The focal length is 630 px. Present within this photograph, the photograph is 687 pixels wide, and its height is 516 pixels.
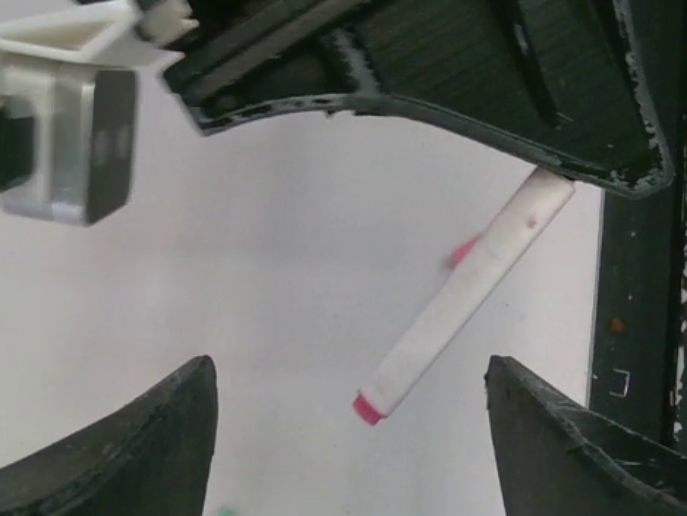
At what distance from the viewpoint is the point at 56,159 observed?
157 mm

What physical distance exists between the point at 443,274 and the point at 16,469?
0.291 metres

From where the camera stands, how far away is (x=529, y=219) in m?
0.171

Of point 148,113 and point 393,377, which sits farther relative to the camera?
point 148,113

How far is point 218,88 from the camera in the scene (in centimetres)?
14.4

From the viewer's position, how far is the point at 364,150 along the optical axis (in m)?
0.401

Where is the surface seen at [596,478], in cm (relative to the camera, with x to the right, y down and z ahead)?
(3.2, 2.8, 7.8)

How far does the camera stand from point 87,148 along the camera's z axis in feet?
0.517

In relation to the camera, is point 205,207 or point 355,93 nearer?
point 355,93

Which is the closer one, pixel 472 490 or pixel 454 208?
pixel 472 490

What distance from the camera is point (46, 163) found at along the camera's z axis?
15.7cm

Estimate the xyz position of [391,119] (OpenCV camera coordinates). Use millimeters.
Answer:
(31, -86, 398)

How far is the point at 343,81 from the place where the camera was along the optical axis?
0.486 feet

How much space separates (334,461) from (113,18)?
0.279m

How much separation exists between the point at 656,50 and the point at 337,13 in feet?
0.871

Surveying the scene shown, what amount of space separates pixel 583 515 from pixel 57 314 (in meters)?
0.482

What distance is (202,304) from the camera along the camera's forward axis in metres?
0.430

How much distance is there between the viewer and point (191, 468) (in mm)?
122

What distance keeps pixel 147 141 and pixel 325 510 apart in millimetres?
306

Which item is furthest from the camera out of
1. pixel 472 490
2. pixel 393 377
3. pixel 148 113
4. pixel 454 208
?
pixel 148 113

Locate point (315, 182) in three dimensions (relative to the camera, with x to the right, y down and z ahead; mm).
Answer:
(-18, -48, 412)

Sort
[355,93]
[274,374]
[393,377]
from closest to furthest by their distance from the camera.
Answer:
[355,93] < [393,377] < [274,374]

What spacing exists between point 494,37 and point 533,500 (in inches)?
4.13
